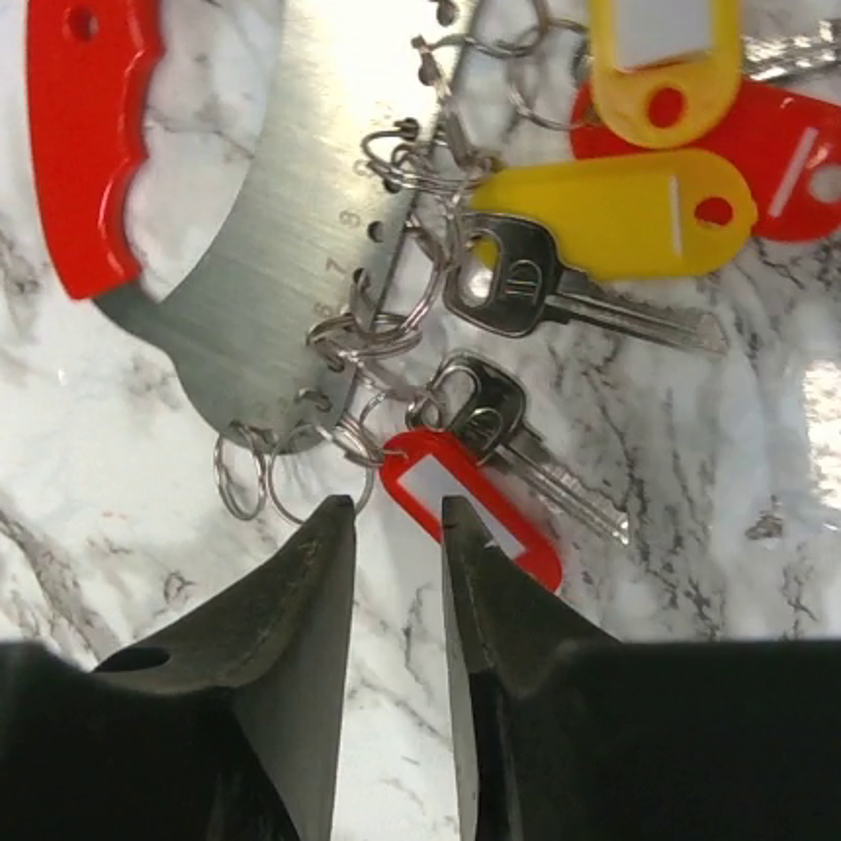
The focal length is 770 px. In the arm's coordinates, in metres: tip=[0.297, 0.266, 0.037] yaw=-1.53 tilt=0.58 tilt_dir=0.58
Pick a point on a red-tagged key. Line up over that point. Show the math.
Red-tagged key: at (429, 468)
Spot straight below the gripper: (425, 475)
Gap right in the picture ≈ 0.001 m
Gap up in the picture ≈ 0.002 m
Picture right, in the arm's axes = (cos(yaw), sin(yaw)) = (cos(-1.53), sin(-1.53)) = (0.041, -0.999)
Picture up, in the arm's axes = (-sin(yaw), cos(yaw)) = (0.999, 0.041)
Move = gap right × picture right + gap up × picture up = 0.001 × (0.041, -0.999) + 0.002 × (0.999, 0.041) = (0.002, -0.001) m
Goal = tip + move = (0.297, 0.266) + (0.002, -0.001) = (0.299, 0.265) m
Distance to move = √(0.002² + (-0.001)²) = 0.002 m
Already lined up (within 0.02 m)? 0.002 < 0.02, so yes
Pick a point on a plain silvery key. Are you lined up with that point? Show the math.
Plain silvery key: at (532, 290)
Spot straight below the gripper: (425, 475)
Gap right in the picture ≈ 0.022 m
Gap up in the picture ≈ 0.041 m
Picture right, in the arm's axes = (cos(yaw), sin(yaw)) = (cos(-1.53), sin(-1.53)) = (0.041, -0.999)
Picture up, in the arm's axes = (-sin(yaw), cos(yaw)) = (0.999, 0.041)
Move = gap right × picture right + gap up × picture up = 0.022 × (0.041, -0.999) + 0.041 × (0.999, 0.041) = (0.042, -0.020) m
Goal = tip + move = (0.297, 0.266) + (0.042, -0.020) = (0.339, 0.246) m
Distance to move = √(0.042² + (-0.020)²) = 0.047 m
Lined up (within 0.02 m)? 0.047 ≥ 0.02, so no
